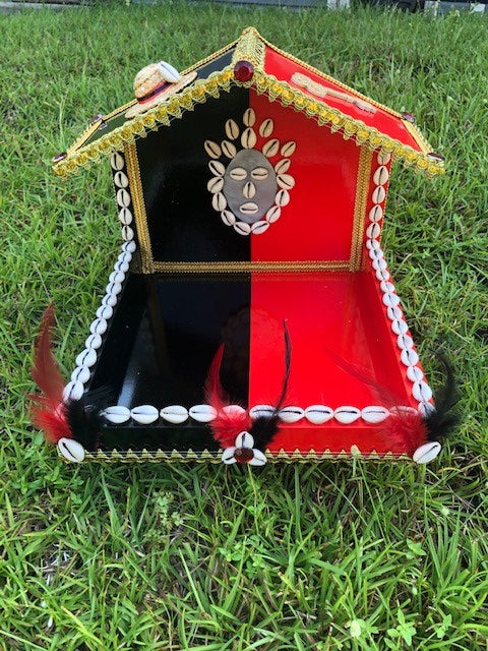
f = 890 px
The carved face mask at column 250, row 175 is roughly 7.5 cm across.
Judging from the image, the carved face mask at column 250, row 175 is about 11.7 cm long.
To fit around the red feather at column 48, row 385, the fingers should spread 2.9 cm.
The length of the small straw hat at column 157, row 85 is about 6.7 cm.
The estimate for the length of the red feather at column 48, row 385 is 11.0 cm.
